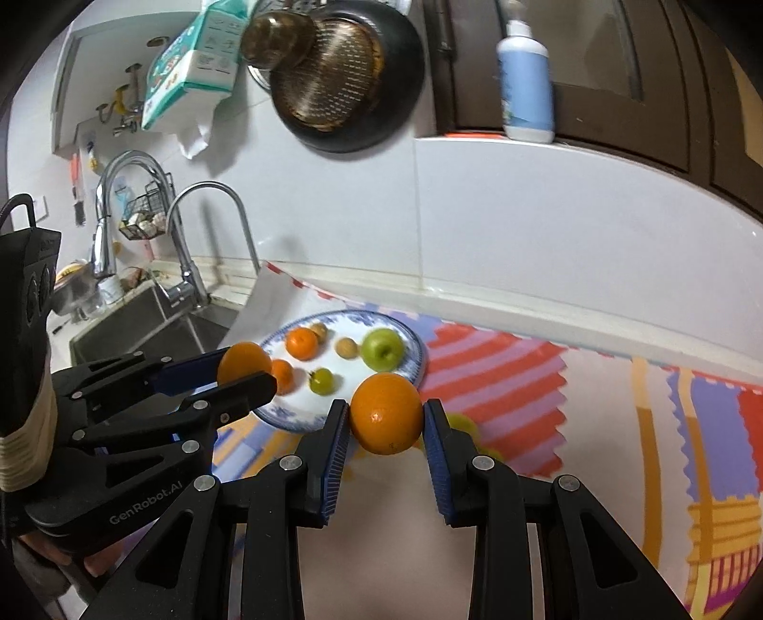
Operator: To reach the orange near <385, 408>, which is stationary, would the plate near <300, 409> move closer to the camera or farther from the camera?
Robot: Closer
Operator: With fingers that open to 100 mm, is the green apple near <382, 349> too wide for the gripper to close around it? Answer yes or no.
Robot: No
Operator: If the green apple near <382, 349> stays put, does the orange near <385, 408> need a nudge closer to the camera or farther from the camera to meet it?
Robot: Farther
